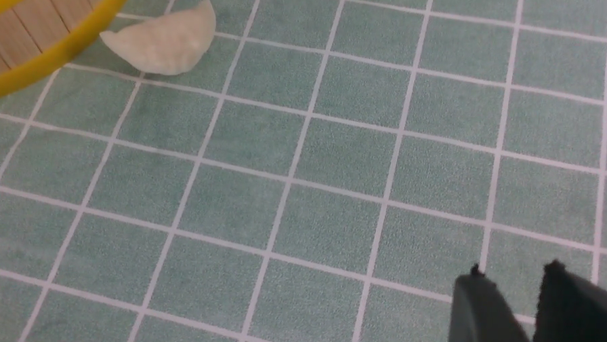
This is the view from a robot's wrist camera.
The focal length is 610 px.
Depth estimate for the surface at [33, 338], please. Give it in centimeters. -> 28.2 centimeters.
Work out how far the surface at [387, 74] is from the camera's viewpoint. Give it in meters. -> 0.337 meters.
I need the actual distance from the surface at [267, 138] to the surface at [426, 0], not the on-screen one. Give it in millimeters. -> 126 millimeters.
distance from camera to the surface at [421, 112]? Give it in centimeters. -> 32.6 centimeters.
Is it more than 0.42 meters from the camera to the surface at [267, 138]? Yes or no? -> No.
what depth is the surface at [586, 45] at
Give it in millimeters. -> 339 millimeters.
